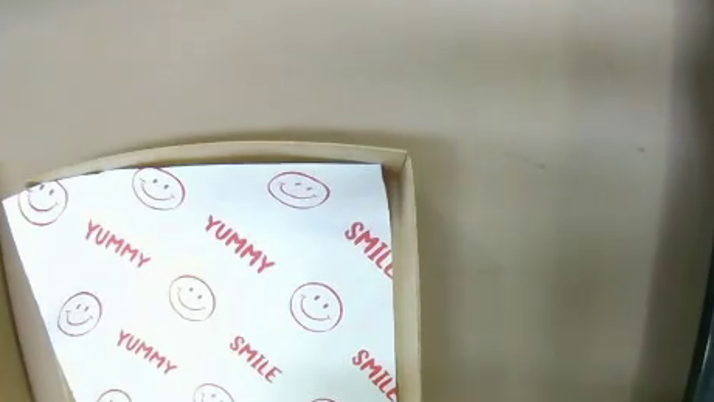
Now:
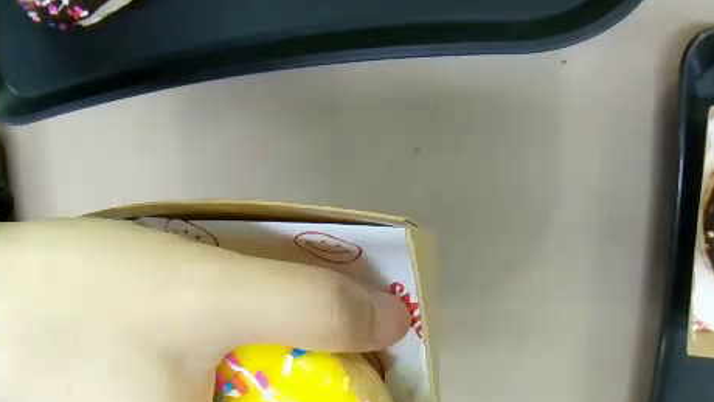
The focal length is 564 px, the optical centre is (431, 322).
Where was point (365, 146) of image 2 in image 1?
out of view
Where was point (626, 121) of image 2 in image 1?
out of view
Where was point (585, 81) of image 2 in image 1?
out of view
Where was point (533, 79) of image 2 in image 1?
out of view
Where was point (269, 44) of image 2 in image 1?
out of view
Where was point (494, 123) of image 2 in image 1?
out of view
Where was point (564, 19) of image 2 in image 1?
out of view
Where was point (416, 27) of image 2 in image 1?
out of view
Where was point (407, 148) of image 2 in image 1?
out of view
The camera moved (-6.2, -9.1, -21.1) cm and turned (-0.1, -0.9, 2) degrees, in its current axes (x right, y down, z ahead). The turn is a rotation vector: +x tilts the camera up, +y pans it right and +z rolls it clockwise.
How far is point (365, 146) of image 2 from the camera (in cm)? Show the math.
Same point in image 1: out of view, so can't triangulate
Estimated depth ≈ 32.5 cm
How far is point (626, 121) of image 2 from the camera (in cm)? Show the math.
Same point in image 1: out of view, so can't triangulate
Estimated depth ≈ 30.0 cm
